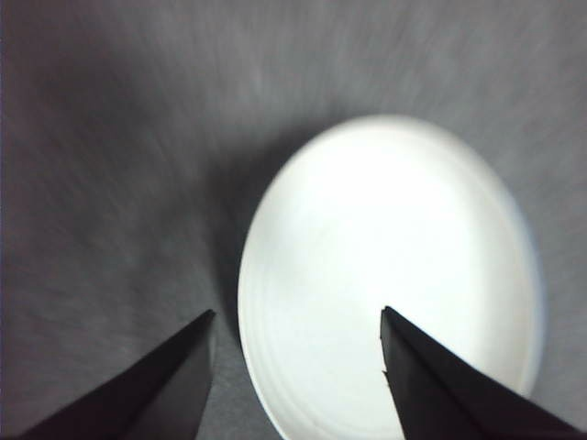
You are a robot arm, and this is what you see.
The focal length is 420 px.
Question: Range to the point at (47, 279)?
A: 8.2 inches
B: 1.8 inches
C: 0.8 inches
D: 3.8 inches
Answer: A

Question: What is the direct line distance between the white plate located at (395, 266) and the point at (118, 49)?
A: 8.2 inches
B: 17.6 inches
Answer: A

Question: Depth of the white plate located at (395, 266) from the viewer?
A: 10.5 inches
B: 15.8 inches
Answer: A

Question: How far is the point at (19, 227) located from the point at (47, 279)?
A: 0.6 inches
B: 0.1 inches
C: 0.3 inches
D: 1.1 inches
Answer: D

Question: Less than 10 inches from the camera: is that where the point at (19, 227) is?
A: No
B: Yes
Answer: B

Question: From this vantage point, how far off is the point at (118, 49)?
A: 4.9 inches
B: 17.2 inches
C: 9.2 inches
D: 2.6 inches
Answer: C

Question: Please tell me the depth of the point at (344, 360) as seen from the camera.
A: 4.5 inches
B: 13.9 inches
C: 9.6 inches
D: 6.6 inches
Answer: C

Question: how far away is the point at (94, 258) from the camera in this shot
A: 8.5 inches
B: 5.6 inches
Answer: A

